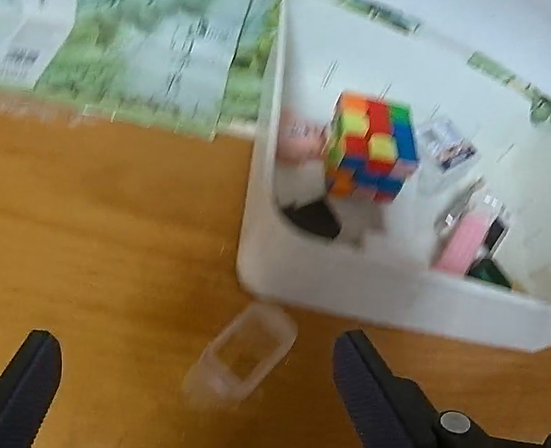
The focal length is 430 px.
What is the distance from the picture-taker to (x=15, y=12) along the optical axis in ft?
1.066

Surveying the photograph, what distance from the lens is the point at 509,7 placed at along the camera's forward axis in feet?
1.022

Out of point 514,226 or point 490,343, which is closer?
point 490,343

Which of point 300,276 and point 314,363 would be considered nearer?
point 300,276

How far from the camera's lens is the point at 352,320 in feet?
0.931

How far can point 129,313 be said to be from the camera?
0.769 ft

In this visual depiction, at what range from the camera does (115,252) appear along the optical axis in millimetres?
250

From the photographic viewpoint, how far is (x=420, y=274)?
0.212m

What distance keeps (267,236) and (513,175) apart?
1.181ft

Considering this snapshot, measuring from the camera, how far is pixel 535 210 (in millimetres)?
389

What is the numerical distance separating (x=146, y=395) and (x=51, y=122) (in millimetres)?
209

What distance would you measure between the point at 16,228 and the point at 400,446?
9.76 inches

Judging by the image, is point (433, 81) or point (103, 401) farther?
point (433, 81)

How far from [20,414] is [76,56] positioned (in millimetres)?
337

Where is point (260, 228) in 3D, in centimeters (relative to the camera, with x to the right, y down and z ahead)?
(-0.7, 0.2, 21.3)

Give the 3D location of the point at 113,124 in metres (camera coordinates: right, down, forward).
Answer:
(-0.120, -0.076, 0.300)

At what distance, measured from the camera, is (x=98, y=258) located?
0.244 m
